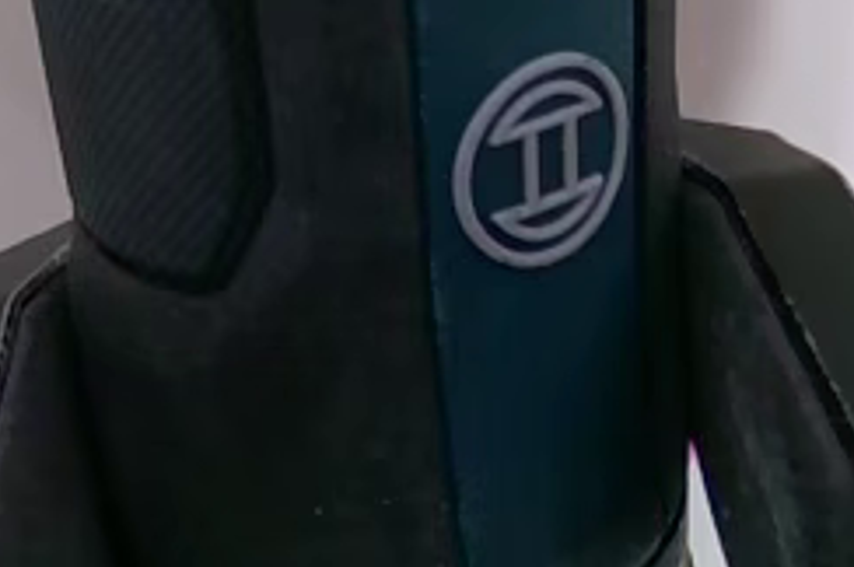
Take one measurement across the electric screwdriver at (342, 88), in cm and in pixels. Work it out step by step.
Real size ≈ 3.4 cm
Endpoints: (50, 91), (673, 86)
Size in pixels = sqrt((673 - 50)^2 + (91 - 86)^2) = 623 px
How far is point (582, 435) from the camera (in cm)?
7.7
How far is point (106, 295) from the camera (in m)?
0.078
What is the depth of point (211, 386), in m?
0.075
